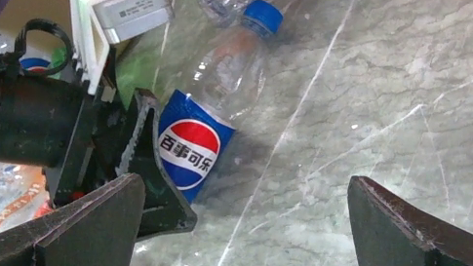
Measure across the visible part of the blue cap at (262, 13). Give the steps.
Physical size: about 3.0 cm
Opposite edges: (247, 5), (280, 23)
Apparent size = sqrt((280 - 247)^2 + (23 - 5)^2) = 38 px
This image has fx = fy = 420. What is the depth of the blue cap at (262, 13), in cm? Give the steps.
Distance = focal length * physical size / apparent size = 420 * 3.0 / 38 = 33.2 cm
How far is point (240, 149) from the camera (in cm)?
34.2
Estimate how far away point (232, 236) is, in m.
0.321
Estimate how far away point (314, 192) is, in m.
0.297
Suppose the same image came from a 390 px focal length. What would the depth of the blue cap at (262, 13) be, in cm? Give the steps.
Distance = focal length * physical size / apparent size = 390 * 3.0 / 38 = 30.8 cm
